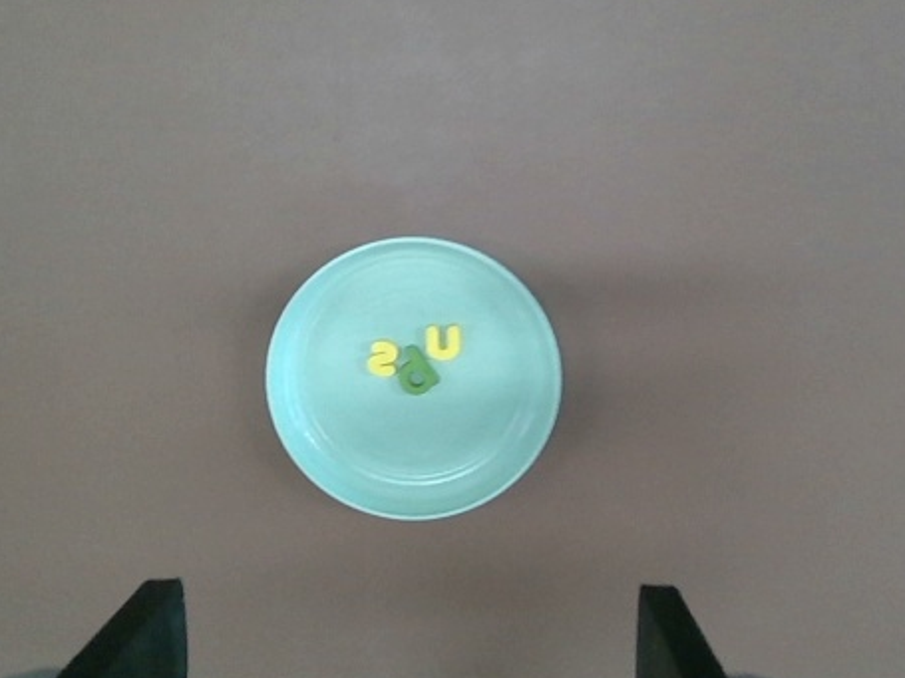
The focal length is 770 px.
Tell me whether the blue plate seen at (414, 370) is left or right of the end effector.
left
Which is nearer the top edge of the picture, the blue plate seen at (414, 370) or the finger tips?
the blue plate seen at (414, 370)
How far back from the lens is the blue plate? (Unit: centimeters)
53.9 centimetres
